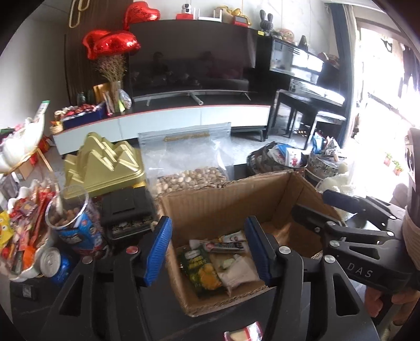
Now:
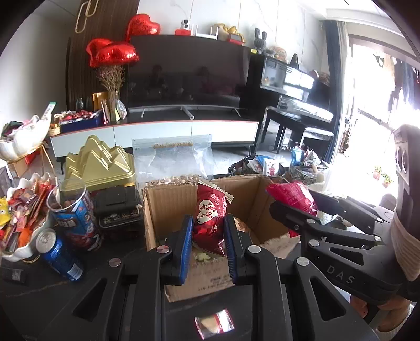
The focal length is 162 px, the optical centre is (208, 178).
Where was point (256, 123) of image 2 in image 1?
[268, 107]
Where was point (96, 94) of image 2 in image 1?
[97, 86]
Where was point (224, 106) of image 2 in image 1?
[233, 90]
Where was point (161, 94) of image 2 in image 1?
[166, 80]
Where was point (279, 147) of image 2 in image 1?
[291, 131]
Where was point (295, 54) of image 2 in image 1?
[303, 36]
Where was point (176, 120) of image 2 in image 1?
[184, 106]
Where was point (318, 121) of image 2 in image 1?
[329, 105]
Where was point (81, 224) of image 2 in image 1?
[87, 238]
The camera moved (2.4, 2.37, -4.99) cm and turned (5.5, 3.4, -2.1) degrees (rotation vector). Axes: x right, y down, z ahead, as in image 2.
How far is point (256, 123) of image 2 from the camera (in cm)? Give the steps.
Match in image 1: (268, 107)
Lens distortion: too large to triangulate
Estimated depth ≈ 146.9 cm
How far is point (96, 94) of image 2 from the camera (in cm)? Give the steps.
Match in image 1: (97, 86)
Lens distortion: too large to triangulate
Estimated depth ≈ 105.1 cm
